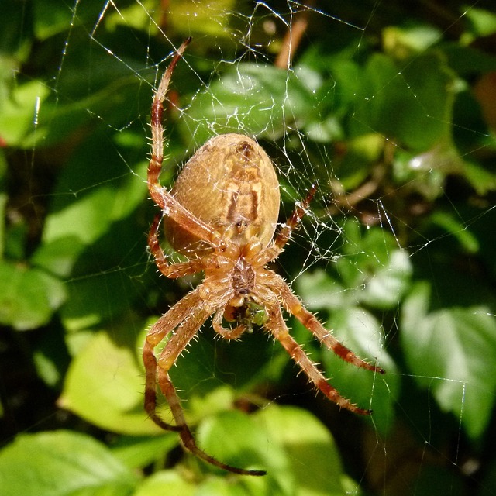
- Find the distance between the green leaf near (108, 387) and the camera. (Unit: centimeters)
- 8.1 cm
- Please give distance of the green leaf near (108, 387) from the point at (366, 64). (Unit: centimeters)
- 4.2 cm
- Where along the depth axis is the point at (360, 315), counting from the camera? (Unit: centimeters)
- 7.8 cm
- How far would I have to move to get from the spider near (226, 259) to the point at (160, 326) in a straight line? (Unit: centimeters)
- 0.9 cm
- Guess how far the spider is from the lens. (Unit: centimeters)
- 7.8 cm
- the depth at the point at (366, 64)? (Unit: centimeters)
- 7.9 cm
